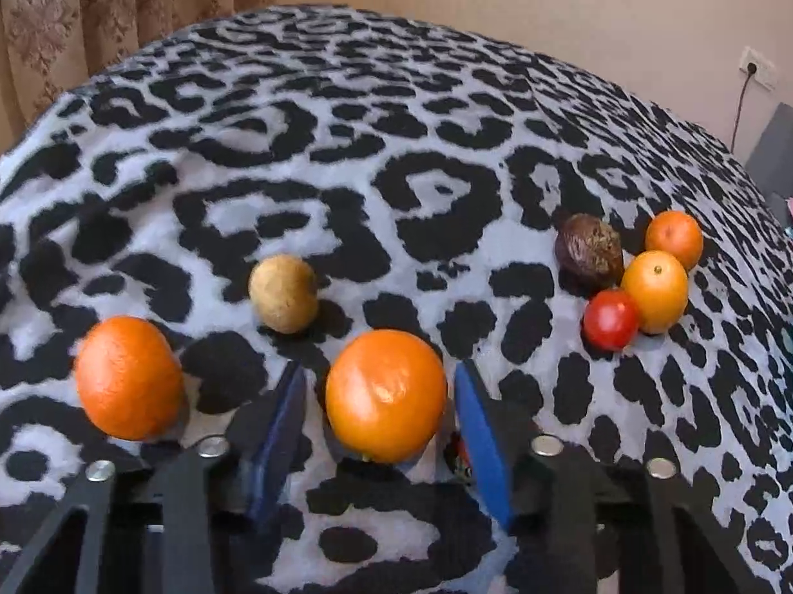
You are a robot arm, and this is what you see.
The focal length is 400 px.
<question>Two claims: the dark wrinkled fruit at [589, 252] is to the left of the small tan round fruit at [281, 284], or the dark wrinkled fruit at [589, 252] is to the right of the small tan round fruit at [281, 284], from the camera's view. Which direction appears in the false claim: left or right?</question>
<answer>left</answer>
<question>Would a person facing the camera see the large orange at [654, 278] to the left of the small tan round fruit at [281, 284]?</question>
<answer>yes</answer>
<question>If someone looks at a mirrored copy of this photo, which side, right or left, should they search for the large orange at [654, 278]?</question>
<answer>left</answer>
